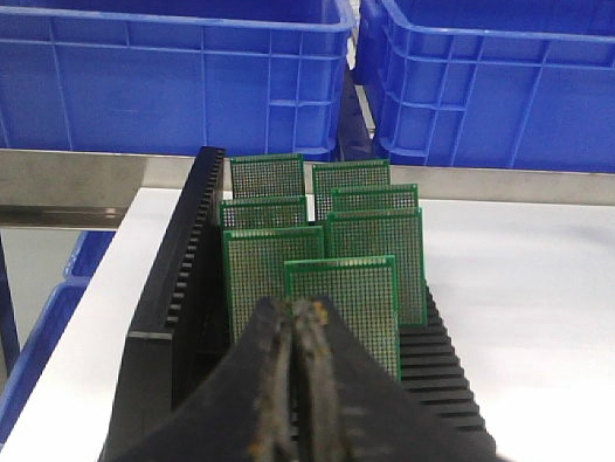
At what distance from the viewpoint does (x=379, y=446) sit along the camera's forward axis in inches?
2.52

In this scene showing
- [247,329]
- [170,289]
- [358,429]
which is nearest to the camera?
[358,429]

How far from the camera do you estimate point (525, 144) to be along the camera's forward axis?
0.58 meters

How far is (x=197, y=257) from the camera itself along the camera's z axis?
0.31 metres

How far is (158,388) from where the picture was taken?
9.97 inches

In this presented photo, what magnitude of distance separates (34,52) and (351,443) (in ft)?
1.72

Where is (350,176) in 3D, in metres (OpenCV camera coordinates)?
(0.030, -0.039, 0.410)

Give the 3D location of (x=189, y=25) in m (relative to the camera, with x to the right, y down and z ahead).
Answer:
(-0.101, -0.177, 0.488)

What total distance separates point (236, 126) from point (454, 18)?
38.8cm

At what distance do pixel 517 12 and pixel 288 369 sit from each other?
2.595ft

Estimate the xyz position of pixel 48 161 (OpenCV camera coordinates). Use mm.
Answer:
(-249, -66, 548)

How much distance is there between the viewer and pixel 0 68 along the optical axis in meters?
0.50

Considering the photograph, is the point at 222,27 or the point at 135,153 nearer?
the point at 222,27

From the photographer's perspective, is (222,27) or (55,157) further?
(55,157)

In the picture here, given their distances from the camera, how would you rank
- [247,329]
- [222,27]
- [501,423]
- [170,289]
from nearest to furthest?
[247,329] → [170,289] → [501,423] → [222,27]

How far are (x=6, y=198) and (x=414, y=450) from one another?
59.4cm

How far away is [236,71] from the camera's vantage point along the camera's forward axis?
51.6 centimetres

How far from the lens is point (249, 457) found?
6.1 centimetres

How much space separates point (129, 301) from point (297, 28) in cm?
26.7

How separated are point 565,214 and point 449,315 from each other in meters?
0.23

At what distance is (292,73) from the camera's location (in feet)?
1.71

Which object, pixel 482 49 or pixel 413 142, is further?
pixel 413 142

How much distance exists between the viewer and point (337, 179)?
1.349 ft
